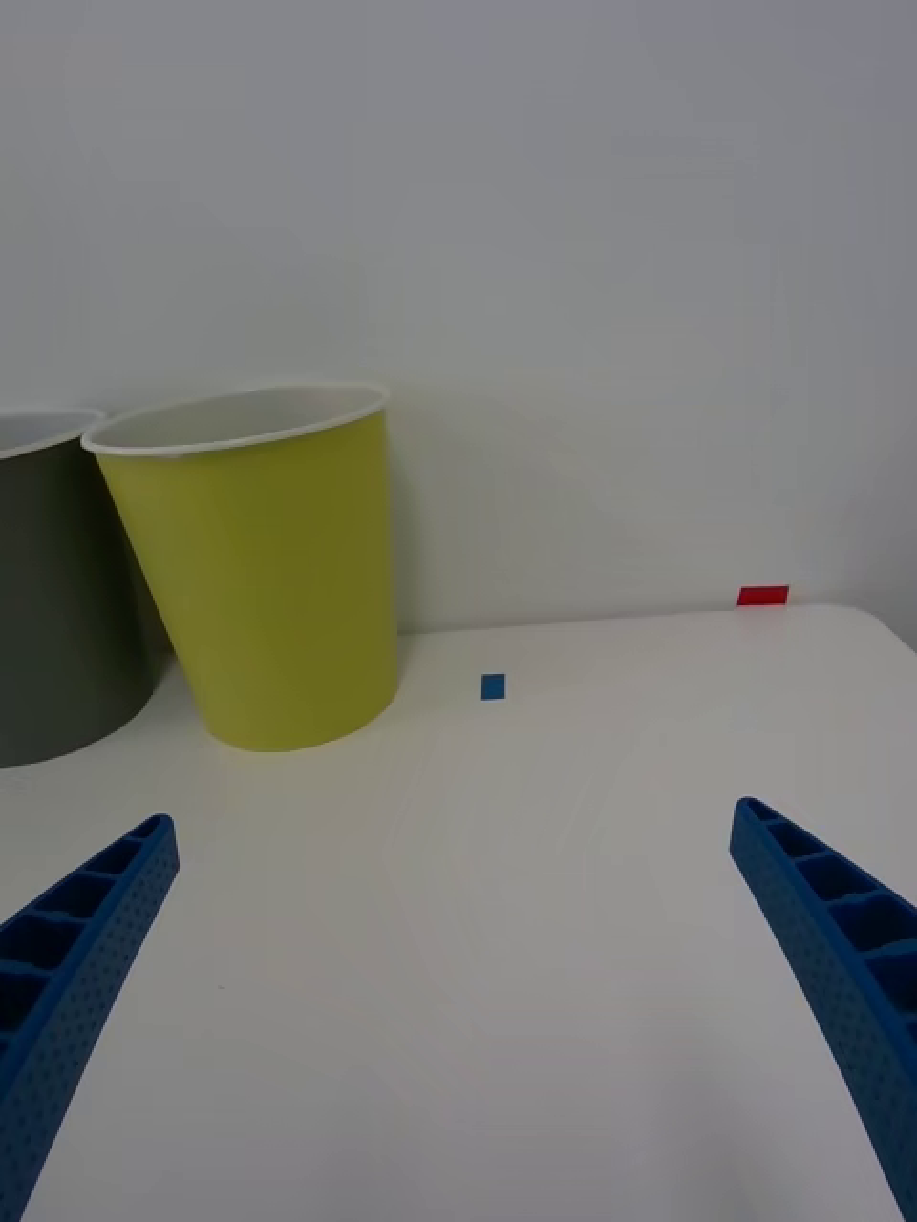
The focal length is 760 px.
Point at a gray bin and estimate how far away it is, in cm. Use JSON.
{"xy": [58, 592], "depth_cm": 52.0}
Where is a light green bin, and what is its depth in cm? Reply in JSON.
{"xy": [268, 573], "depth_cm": 47.1}
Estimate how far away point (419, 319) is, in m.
0.576
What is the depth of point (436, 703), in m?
0.584
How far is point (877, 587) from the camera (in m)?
0.674
